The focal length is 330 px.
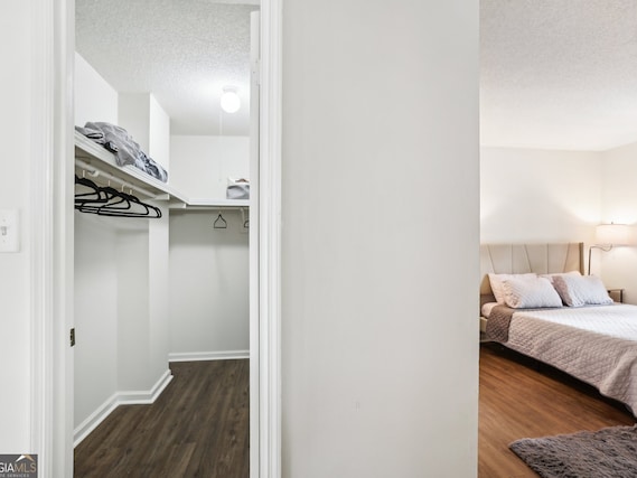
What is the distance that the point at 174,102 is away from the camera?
302 centimetres

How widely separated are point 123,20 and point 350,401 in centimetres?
228

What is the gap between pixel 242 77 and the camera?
2562 mm

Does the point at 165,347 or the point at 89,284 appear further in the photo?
the point at 165,347

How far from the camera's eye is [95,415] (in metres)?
2.35

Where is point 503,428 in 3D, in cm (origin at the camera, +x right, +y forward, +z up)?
(130, 232, -133)

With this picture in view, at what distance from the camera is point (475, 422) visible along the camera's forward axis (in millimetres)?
1200

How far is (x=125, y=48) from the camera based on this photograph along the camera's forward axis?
7.06 feet

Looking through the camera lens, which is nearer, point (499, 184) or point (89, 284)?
point (89, 284)

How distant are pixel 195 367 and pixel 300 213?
3.04m

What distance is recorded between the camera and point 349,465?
3.67ft

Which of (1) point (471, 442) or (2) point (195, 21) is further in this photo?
(2) point (195, 21)

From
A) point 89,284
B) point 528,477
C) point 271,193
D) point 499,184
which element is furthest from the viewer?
point 499,184

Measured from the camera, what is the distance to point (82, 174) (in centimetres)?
173

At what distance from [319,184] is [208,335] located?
3209mm

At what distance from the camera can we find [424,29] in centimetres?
116

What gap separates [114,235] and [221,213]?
1.26 m

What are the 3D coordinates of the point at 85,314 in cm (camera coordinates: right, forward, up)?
(-154, 224, -50)

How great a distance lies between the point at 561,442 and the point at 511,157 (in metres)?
3.59

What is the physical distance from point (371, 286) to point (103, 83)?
2.64 metres

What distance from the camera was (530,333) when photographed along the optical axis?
3.32 metres

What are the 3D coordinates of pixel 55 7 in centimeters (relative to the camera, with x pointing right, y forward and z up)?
(-79, 102, 70)

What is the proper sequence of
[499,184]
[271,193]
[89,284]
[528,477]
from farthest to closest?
[499,184] → [89,284] → [528,477] → [271,193]
